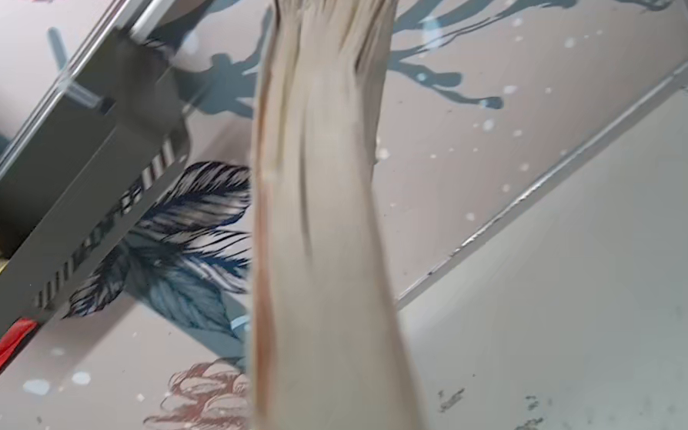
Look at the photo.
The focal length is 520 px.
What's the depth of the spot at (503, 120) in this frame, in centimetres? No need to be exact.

approx. 59 centimetres

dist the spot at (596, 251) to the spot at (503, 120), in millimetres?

approx. 168 millimetres

